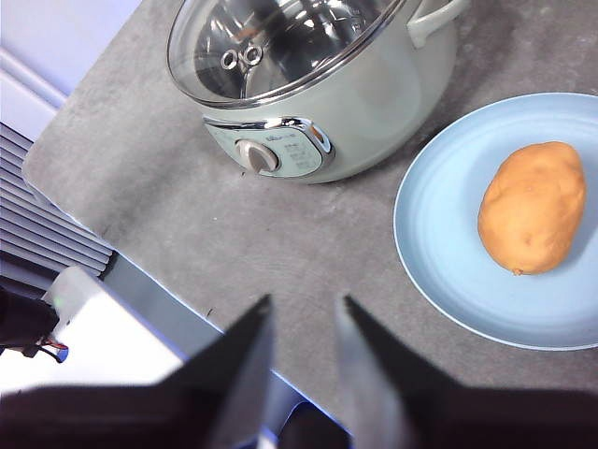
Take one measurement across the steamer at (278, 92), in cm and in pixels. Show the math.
True size: about 22.4 cm
Edges: (181, 92), (443, 92)
Size in pixels = 443 - 181 = 262 px
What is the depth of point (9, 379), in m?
0.499
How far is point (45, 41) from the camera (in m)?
1.222
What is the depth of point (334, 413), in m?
0.327
